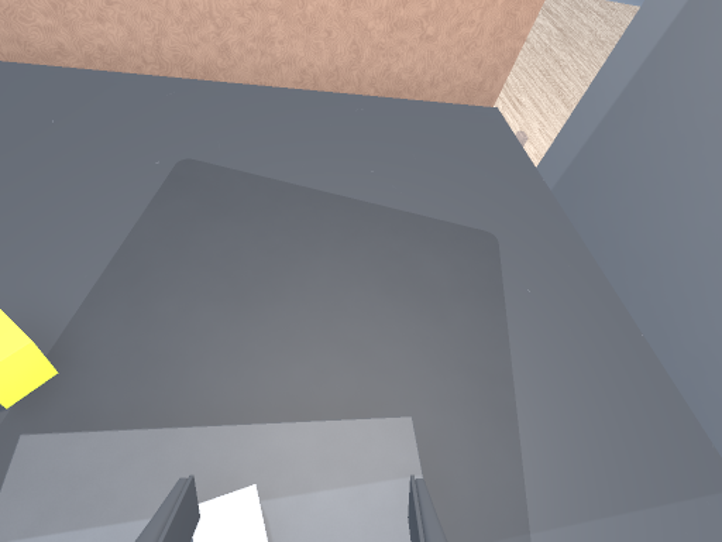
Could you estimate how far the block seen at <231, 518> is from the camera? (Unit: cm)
20 cm
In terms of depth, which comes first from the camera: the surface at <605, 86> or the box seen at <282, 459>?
The box seen at <282, 459>
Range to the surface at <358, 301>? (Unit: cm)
36 cm
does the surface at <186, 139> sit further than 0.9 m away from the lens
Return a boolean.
False
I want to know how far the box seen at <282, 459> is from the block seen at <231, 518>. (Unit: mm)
41 mm
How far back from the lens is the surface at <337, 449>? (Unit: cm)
24 cm
